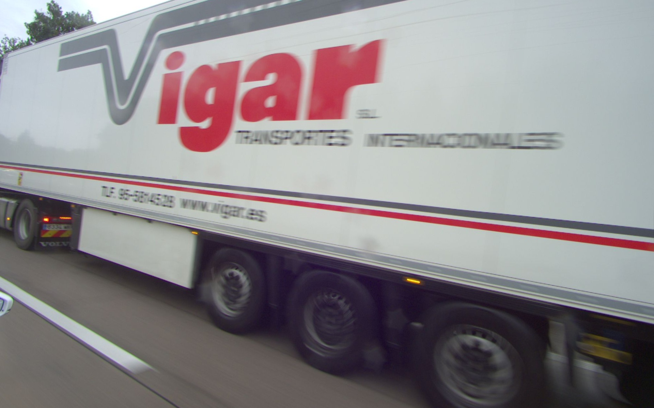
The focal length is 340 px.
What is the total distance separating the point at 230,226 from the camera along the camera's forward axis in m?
3.78

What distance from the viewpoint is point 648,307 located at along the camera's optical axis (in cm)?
191

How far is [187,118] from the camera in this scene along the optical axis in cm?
425

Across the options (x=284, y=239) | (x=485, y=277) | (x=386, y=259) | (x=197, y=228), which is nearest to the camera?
(x=485, y=277)

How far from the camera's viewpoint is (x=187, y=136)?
4250mm

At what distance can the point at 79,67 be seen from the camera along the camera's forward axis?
5746mm

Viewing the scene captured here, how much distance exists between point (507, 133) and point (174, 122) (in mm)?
3857

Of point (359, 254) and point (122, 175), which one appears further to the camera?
point (122, 175)

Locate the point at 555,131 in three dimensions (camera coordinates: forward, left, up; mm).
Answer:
(2320, -1568, 546)

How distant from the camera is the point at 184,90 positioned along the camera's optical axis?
4.31 metres

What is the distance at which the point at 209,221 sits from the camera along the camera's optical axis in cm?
391

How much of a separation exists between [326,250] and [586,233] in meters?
1.93

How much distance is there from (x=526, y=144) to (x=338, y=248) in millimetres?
1673

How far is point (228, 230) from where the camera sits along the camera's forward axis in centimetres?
373

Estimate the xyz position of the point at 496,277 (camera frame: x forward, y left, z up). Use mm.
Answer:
(2319, -1161, -431)

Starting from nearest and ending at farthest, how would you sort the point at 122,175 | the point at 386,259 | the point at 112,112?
the point at 386,259
the point at 122,175
the point at 112,112

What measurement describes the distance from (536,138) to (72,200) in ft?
21.6

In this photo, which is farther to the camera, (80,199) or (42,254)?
(80,199)

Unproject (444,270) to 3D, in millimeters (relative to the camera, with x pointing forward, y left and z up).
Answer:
(2489, -859, -411)

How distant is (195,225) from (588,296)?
12.2 feet

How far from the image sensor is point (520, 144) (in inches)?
95.2

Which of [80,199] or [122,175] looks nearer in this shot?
[122,175]

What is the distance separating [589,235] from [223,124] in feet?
11.8
